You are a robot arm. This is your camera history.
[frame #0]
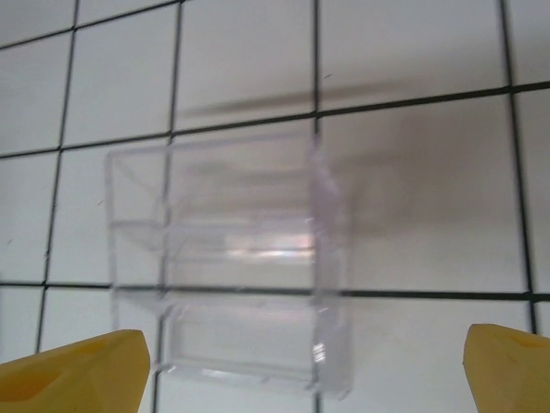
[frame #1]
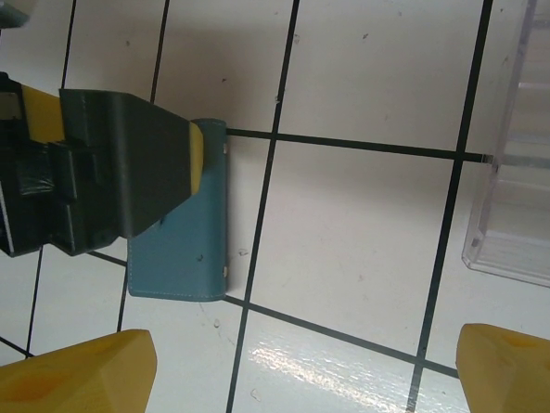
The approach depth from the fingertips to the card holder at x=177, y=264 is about 0.111 metres.
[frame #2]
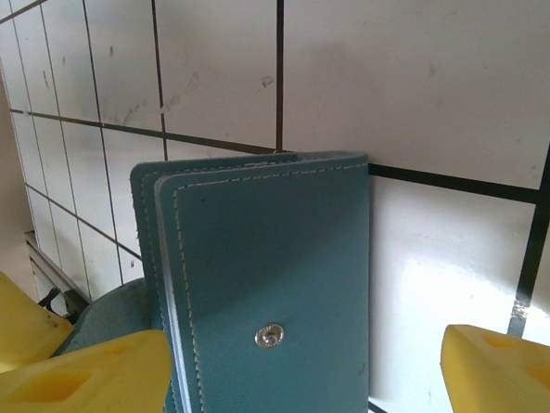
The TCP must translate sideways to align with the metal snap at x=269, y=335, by 0.011 metres to the left.
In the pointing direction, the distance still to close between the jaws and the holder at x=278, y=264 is 0.028 metres.
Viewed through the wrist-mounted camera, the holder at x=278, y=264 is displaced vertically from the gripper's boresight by 0.006 metres up.
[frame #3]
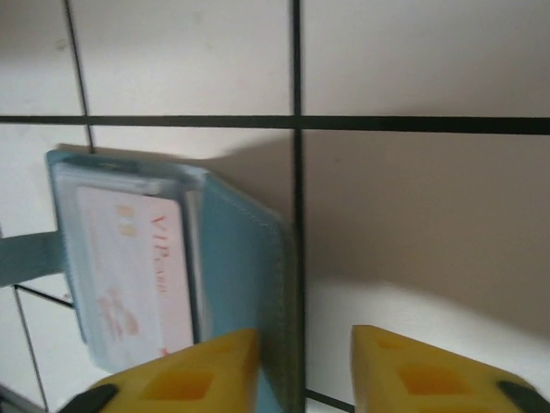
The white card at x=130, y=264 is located 0.089 metres from the end effector's fingertips.
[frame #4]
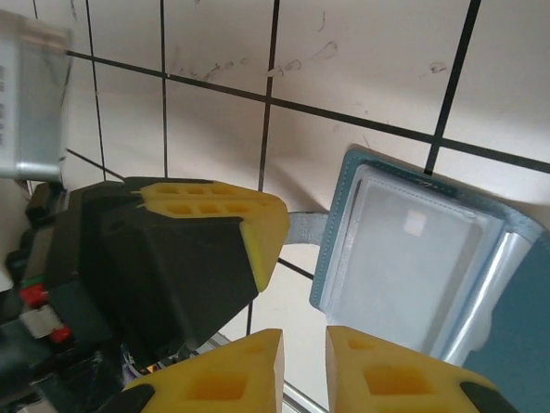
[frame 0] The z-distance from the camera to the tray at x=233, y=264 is 0.212 metres.
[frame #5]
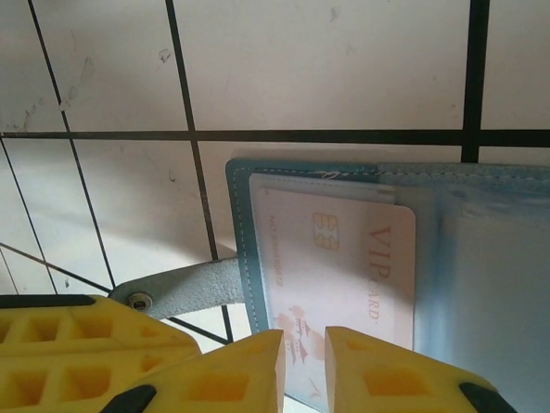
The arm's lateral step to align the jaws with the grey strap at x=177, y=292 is 0.050 metres to the left.
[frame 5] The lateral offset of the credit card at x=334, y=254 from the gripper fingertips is 0.009 metres to the right.
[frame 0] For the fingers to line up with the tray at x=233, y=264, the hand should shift 0.039 metres to the left.
